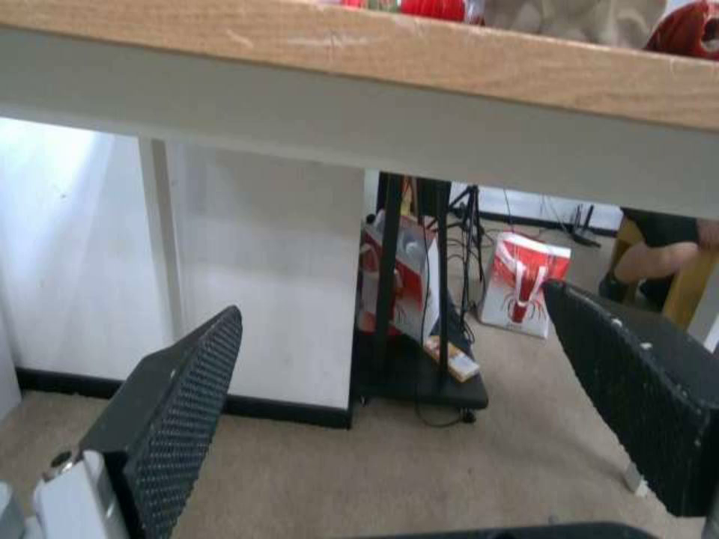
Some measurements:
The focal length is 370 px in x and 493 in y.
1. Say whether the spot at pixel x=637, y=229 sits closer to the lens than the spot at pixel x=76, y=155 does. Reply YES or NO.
NO
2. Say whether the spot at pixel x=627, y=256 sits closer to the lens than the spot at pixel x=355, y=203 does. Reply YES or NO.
NO
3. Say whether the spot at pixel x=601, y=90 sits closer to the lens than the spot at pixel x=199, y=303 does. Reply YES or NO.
YES
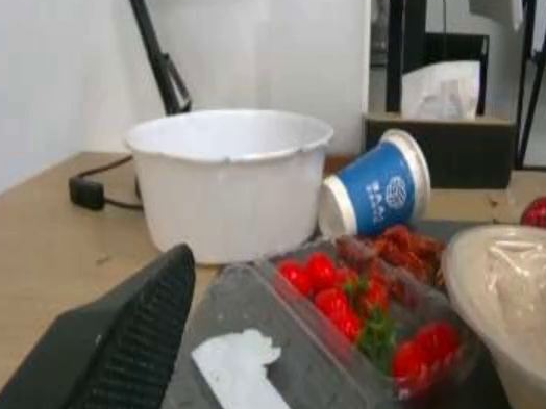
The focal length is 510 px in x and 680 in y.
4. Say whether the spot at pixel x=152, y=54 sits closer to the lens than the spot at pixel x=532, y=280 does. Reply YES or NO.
NO
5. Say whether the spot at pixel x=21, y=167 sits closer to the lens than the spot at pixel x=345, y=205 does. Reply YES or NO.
NO
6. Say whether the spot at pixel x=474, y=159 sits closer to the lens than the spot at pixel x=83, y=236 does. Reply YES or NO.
NO
